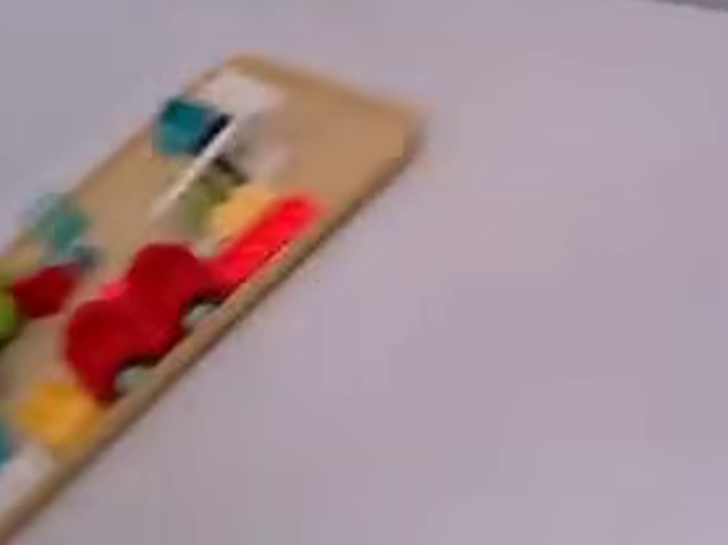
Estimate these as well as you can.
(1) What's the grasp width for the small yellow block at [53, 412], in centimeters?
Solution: I'd put it at 3.7 centimeters.
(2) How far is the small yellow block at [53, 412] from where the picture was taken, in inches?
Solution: Maybe 21.9 inches.
